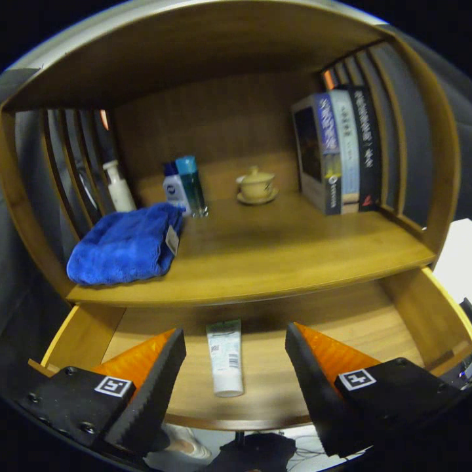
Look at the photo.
After a top-bottom mirror of this image, would the part of the folded blue towel located at (126, 248) sit in the right or left half?
Left.

Comparing closeness to the camera, which of these claims is accurate: the white tube located at (226, 358) is nearer or the lidded cup located at (256, 185) is nearer?
The white tube is nearer.

Someone says the lidded cup located at (256, 185) is nearer to the camera than the white tube located at (226, 358). Are they right?
No.

